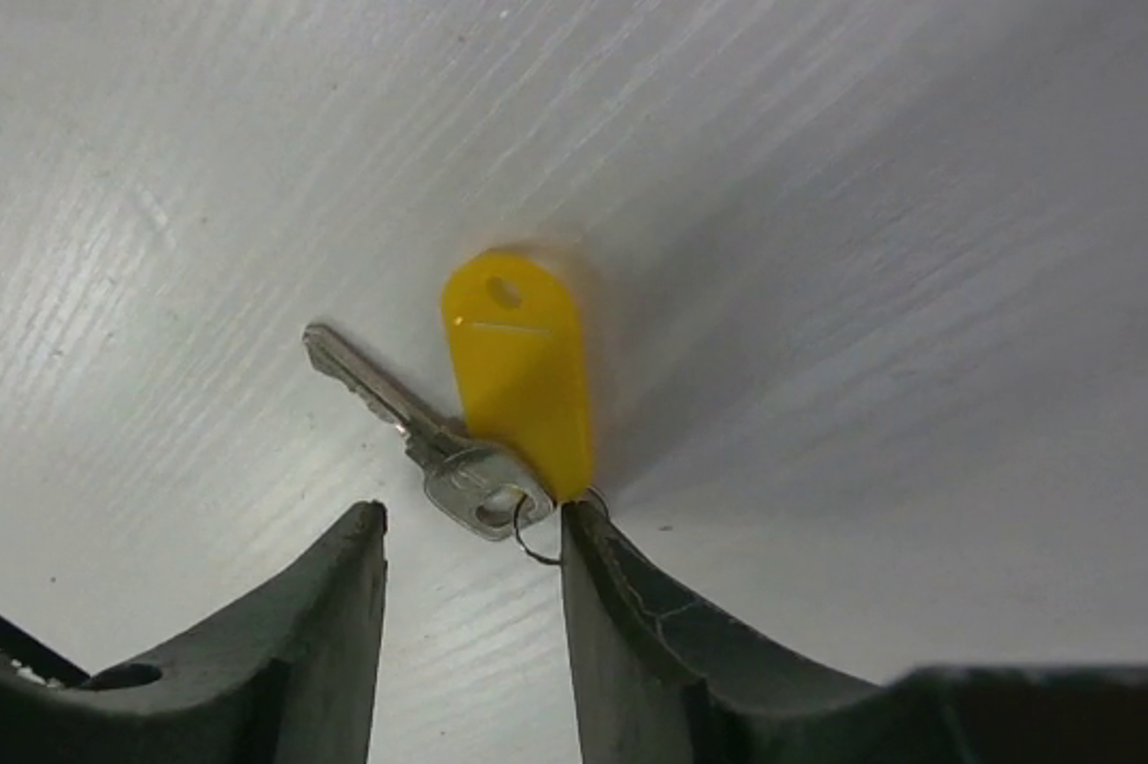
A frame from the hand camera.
<question>Were the photo printed and hung upside down on a wall, which of the yellow tag @ <515, 328> or the silver key @ <476, 482> would be seen nearer the floor?
a: the silver key
b: the yellow tag</question>
<answer>b</answer>
<question>Scanning the photo from top to bottom, which of the silver key @ <476, 482> or the yellow tag @ <515, 328> would you reach first?
a: the silver key
b: the yellow tag</question>
<answer>b</answer>
